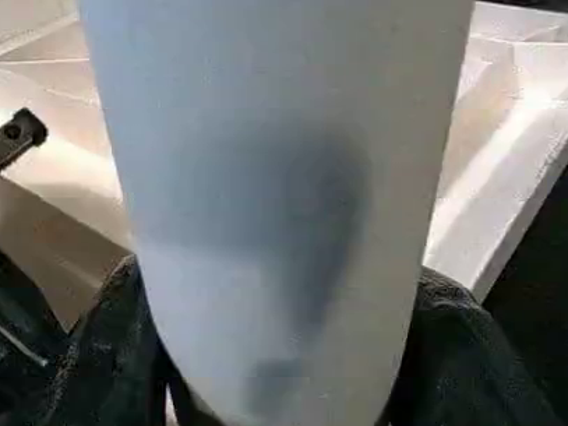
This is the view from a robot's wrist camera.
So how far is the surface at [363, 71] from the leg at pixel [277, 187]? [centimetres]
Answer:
roughly 1.3 cm
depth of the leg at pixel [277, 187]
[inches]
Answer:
Roughly 2.2 in from the viewpoint.
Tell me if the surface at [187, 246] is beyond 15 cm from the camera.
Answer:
No.
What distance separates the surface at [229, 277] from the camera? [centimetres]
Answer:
Maybe 6.0 cm.
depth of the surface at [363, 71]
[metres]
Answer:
Depth: 0.051 m.
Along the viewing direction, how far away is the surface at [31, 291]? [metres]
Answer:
Estimated at 0.197 m.
